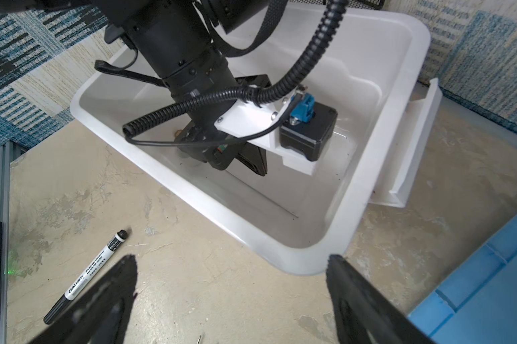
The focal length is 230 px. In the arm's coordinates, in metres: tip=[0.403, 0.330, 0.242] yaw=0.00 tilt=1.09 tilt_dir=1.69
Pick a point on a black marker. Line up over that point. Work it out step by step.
Black marker: at (105, 254)
Going straight down, the gripper lands at: (272, 296)
Gap right in the image ~ -0.242 m
Gap up in the image ~ 0.054 m
Image right, in the arm's axes = (cos(yaw), sin(yaw)) = (cos(0.00), sin(0.00)) = (1.000, 0.000)
Image up, in the arm's axes = (-sin(yaw), cos(yaw)) = (0.000, 1.000)
Move = gap right * image right + gap up * image up = -0.242 * (1.000, 0.000) + 0.054 * (0.000, 1.000) = (-0.242, 0.054) m
Goal = tip + move = (0.403, 0.330) + (-0.242, 0.054) = (0.161, 0.384) m
Distance to move = sqrt((-0.242)**2 + 0.054**2) = 0.248 m
Lined up before moving (within 0.02 m)? 0.248 >= 0.02, so no
